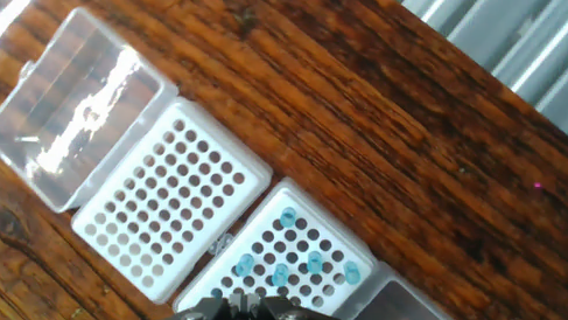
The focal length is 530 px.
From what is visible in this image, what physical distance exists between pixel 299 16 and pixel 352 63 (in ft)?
0.169

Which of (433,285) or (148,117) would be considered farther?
(433,285)

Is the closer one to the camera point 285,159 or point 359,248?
point 359,248

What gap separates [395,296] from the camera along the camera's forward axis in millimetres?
399

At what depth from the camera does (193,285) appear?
0.355 metres

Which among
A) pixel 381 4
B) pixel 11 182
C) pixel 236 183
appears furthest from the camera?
pixel 11 182

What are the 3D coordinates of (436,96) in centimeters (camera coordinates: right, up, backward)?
(10.9, 4.5, -38.4)

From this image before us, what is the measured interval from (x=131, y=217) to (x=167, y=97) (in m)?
0.085

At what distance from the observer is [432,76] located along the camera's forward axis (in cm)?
38.2

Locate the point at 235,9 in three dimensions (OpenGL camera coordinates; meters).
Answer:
(-0.036, 0.110, -0.385)

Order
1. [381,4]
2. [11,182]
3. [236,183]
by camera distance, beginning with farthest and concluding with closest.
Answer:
[11,182] > [381,4] > [236,183]

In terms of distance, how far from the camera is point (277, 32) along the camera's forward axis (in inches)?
15.17

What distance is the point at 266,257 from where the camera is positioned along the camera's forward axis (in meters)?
0.347

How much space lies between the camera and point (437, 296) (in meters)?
0.400

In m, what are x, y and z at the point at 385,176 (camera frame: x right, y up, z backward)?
(0.074, -0.012, -0.392)

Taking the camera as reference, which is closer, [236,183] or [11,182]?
[236,183]

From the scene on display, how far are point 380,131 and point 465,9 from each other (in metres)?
0.102

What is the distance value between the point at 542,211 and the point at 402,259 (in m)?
0.103

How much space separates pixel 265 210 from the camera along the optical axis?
34.4 centimetres

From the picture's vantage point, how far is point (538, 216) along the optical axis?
0.389 m

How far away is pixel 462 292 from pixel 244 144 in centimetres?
19.5

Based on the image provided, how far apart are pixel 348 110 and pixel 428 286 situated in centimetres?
14.4

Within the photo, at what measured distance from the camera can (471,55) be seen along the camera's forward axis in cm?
38.0
